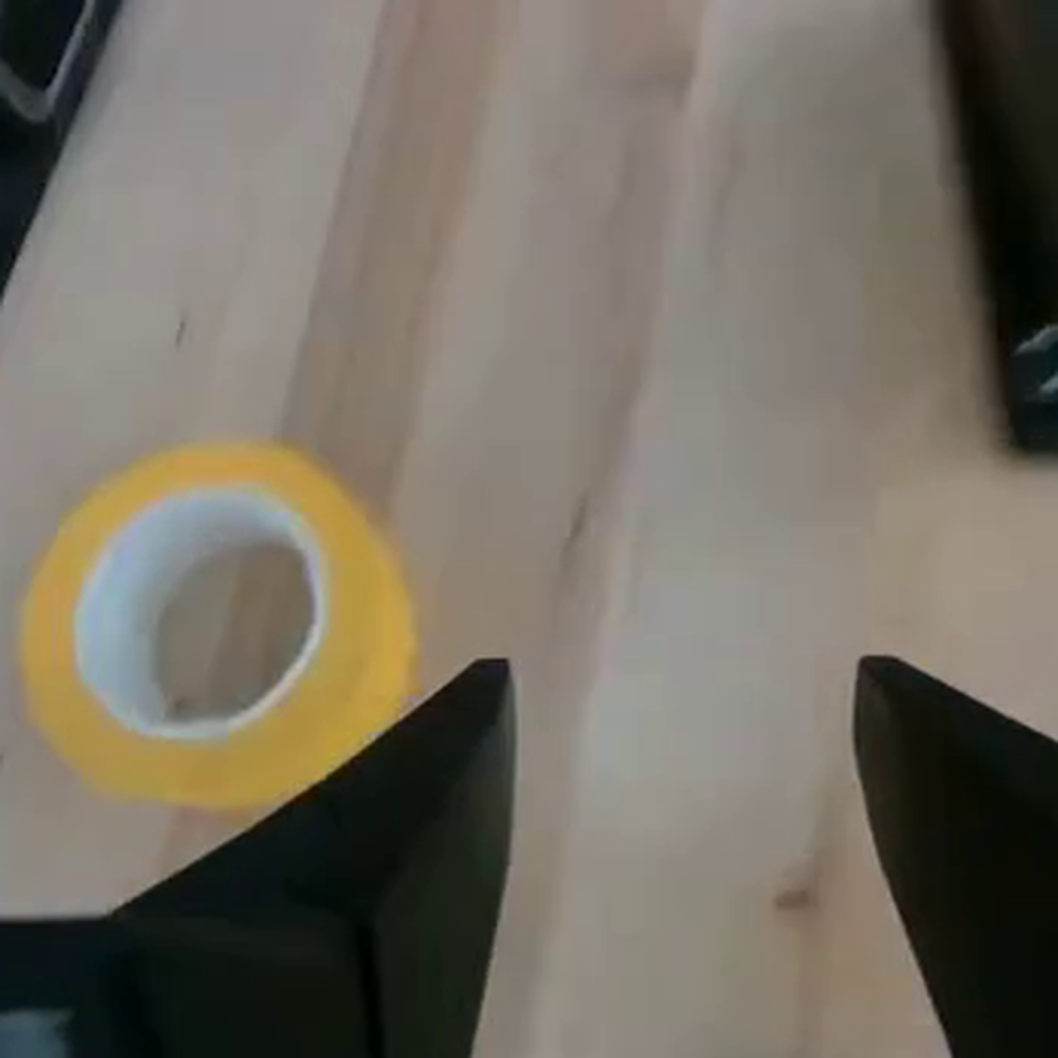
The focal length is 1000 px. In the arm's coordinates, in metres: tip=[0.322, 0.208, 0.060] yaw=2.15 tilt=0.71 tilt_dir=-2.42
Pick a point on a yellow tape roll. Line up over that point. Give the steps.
Yellow tape roll: at (208, 623)
Where the gripper would land: (720, 783)
Offset right in the image ~ -0.095 m
Offset up in the image ~ 0.030 m
Image right, in the arm's axes = (cos(yaw), sin(yaw)) = (cos(2.15), sin(2.15)) = (-0.547, 0.837)
Image up, in the arm's axes = (-sin(yaw), cos(yaw)) = (-0.837, -0.547)
Move = offset right * image right + offset up * image up = -0.095 * (-0.547, 0.837) + 0.030 * (-0.837, -0.547) = (0.027, -0.096) m
Goal = tip + move = (0.322, 0.208) + (0.027, -0.096) = (0.349, 0.112) m
Length of the move = sqrt(0.027**2 + (-0.096)**2) = 0.100 m
Lined up to begin with (within 0.02 m)? 0.100 >= 0.02, so no
